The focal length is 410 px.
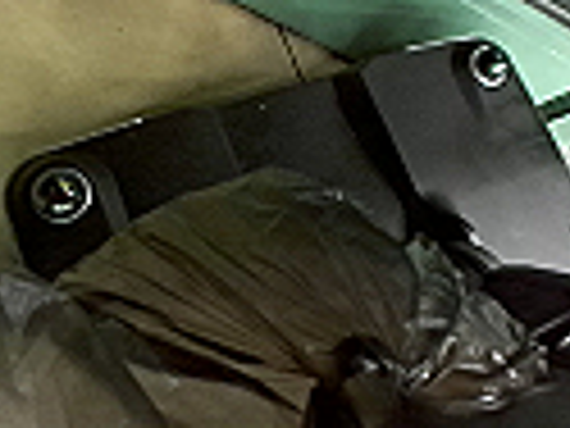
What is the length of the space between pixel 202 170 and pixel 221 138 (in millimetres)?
45

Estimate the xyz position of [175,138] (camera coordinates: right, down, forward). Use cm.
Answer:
(-11.9, -8.2, 44.9)

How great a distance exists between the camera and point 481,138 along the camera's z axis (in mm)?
538

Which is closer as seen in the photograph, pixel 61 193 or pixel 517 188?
pixel 61 193

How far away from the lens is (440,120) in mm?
529

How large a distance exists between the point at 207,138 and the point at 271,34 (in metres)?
0.218

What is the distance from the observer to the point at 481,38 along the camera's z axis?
0.574m

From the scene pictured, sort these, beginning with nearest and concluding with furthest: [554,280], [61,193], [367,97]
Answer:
[554,280] → [61,193] → [367,97]

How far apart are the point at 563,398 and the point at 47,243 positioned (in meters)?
0.403

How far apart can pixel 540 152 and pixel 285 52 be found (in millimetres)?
371

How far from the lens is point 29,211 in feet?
1.277

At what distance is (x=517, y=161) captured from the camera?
544mm

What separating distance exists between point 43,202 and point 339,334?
0.357 meters

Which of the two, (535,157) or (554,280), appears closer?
(554,280)

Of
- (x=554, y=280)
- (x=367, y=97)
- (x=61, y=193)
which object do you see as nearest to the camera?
(x=554, y=280)

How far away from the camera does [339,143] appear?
51.7 cm

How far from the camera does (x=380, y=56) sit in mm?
530

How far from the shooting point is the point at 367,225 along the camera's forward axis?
171 mm

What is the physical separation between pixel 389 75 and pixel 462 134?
12.0cm

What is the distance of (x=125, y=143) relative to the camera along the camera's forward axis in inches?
17.05

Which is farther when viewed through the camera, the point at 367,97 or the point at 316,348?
the point at 367,97

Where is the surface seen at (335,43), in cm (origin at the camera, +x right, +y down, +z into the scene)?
(8.0, -27.4, 66.4)

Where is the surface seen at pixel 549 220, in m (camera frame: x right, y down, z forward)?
(0.339, 0.009, 0.537)
